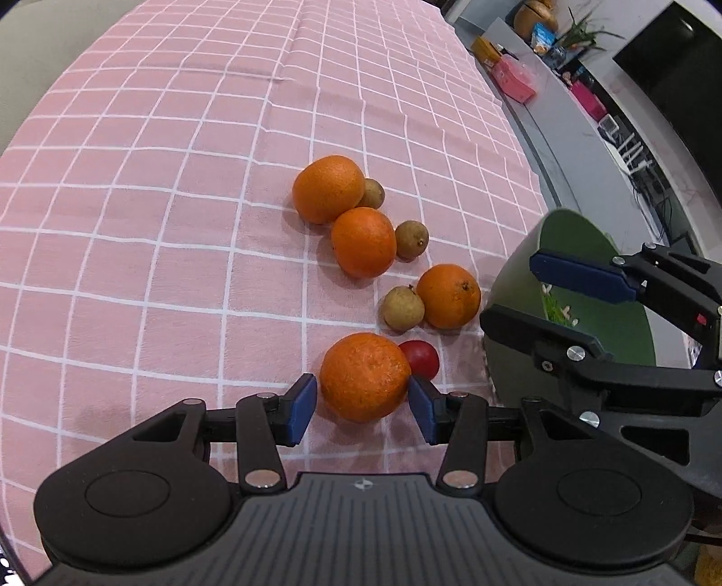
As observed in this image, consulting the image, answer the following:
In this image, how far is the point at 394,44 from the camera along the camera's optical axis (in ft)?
1.32

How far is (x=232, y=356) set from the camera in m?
0.17

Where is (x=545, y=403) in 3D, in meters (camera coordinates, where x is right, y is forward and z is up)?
(0.057, 0.090, -0.032)

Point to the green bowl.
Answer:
(510, 252)

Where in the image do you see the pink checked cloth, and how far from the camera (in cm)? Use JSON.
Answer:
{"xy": [158, 225], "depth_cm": 17.4}

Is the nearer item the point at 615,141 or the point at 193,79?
the point at 193,79

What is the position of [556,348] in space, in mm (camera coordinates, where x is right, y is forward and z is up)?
(71, 108, -18)

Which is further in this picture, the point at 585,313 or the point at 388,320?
the point at 585,313

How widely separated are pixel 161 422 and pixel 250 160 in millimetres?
194

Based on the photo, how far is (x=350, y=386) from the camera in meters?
0.14

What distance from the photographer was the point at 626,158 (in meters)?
1.21

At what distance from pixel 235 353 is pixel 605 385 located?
168 millimetres

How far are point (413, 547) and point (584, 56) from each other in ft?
8.36

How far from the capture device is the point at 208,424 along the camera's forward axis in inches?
3.51

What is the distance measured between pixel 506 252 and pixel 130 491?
12.54 inches

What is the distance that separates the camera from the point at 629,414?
7.4cm

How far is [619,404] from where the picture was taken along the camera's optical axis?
0.08 m

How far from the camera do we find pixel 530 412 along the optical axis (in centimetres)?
8.6

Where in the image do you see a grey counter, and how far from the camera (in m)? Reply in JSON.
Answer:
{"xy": [555, 112], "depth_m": 1.453}

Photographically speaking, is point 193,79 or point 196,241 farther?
point 193,79
